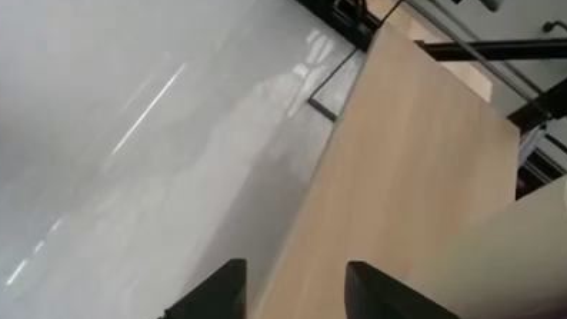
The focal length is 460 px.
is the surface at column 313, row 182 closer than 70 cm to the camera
yes
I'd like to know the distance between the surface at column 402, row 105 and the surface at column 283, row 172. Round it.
15 cm
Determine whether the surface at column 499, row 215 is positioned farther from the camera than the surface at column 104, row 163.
no
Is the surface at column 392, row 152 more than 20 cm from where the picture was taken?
yes
